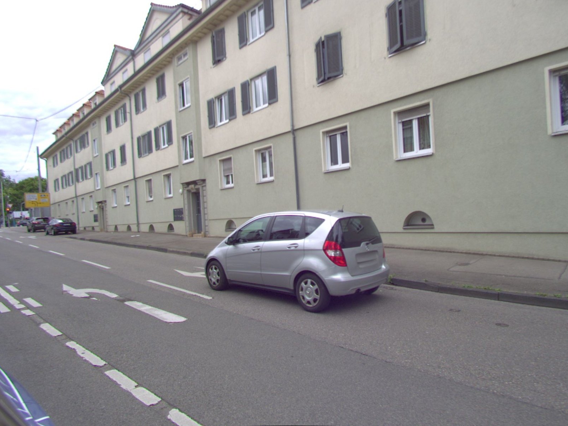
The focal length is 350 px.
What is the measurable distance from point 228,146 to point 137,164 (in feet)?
36.6

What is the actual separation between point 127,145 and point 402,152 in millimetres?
21732

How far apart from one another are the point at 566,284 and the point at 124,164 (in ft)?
88.0

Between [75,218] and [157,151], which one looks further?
[75,218]

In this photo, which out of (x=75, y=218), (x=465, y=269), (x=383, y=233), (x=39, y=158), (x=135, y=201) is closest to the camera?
(x=383, y=233)

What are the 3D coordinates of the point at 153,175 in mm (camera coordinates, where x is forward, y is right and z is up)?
(23190, -8467, 2382)

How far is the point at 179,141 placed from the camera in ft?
64.7

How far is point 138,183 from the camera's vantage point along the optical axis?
82.4ft

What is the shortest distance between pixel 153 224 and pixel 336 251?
20.6 m

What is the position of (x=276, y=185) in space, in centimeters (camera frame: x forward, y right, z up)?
(1445, -31, 109)

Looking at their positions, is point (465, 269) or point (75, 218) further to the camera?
point (75, 218)

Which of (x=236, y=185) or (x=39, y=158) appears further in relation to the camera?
(x=39, y=158)

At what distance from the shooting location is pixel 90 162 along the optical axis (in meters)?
33.0

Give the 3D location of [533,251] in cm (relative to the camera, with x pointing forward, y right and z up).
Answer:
(805, 577, -88)

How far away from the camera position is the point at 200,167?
1845cm

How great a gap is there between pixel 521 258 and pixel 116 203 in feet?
91.4

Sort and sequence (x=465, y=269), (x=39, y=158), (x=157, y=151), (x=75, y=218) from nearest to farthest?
(x=465, y=269), (x=157, y=151), (x=75, y=218), (x=39, y=158)

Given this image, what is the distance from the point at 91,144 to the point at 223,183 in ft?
70.8

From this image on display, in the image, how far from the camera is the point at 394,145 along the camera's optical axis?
10.5 meters

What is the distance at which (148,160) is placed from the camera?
77.0 ft

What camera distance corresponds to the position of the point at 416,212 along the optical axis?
10.4 meters

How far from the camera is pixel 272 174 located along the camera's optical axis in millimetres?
14725

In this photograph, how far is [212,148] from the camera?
58.1 feet
